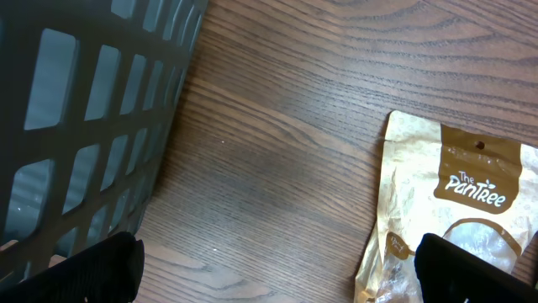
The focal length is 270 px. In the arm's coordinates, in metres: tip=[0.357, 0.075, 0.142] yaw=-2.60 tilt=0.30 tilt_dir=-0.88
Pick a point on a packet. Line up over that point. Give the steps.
Packet: pixel (458, 185)
Where the gripper would land: (276, 162)
Error right in the image: about 0.153 m
Error up in the image: about -0.013 m
Image right, in the arm's axes = (cos(yaw), sin(yaw)) = (cos(-2.60), sin(-2.60)) = (-0.857, -0.516)
Image up, in the arm's axes = (-sin(yaw), cos(yaw)) = (0.516, -0.857)
Move = error right * image right + error up * image up = 0.153 * (-0.857, -0.516) + (-0.013) * (0.516, -0.857) = (-0.138, -0.068) m
Target = tip + move = (0.357, 0.075) + (-0.138, -0.068) = (0.219, 0.007) m
Distance to move = sqrt((-0.138)^2 + (-0.068)^2) = 0.154 m
Lined up before the move (within 0.02 m)? 0.154 >= 0.02, so no
